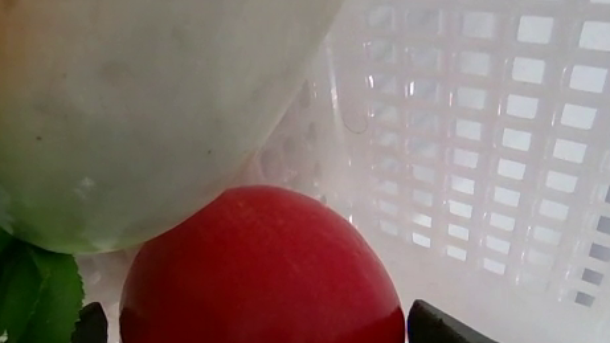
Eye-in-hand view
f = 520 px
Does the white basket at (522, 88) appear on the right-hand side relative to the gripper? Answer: Yes
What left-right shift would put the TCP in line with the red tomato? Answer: Right 0.2 cm
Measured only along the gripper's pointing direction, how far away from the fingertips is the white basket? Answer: Approximately 3.2 cm
